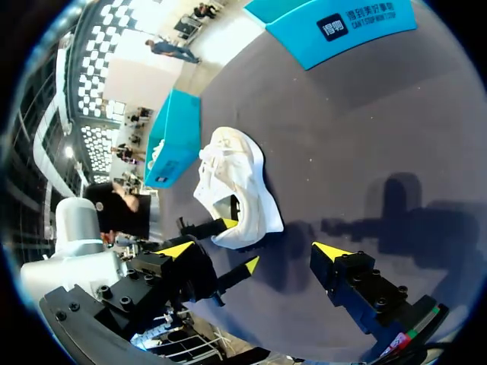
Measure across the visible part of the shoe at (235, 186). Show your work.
Physical size ≈ 13.5 cm
Edge pixels: (195, 198), (263, 178)
Size in pixels = √((263 - 195)² + (198 - 178)²) = 71 px
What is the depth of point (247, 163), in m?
0.29
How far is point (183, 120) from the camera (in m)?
0.51
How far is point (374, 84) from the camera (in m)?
0.17
